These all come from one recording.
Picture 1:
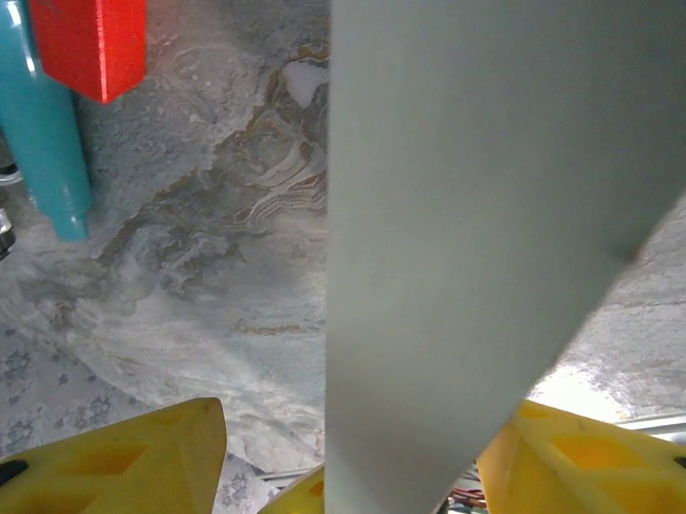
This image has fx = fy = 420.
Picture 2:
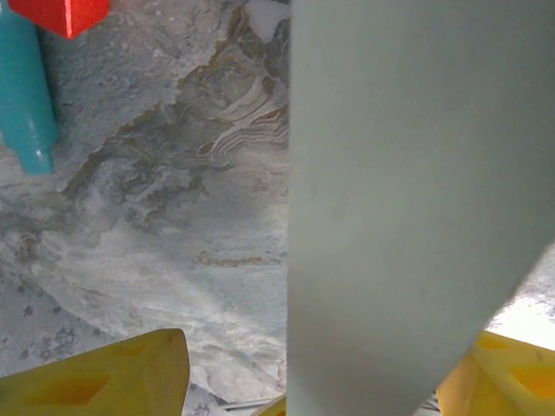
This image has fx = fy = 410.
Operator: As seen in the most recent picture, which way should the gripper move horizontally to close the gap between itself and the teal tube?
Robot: left
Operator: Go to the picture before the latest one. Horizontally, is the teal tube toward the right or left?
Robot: left
